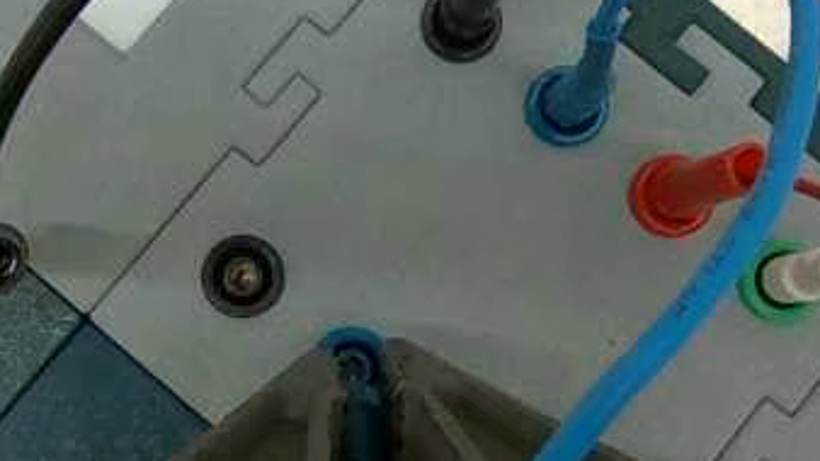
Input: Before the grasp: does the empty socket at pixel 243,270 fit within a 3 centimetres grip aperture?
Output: yes
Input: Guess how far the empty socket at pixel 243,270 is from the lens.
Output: 17 centimetres
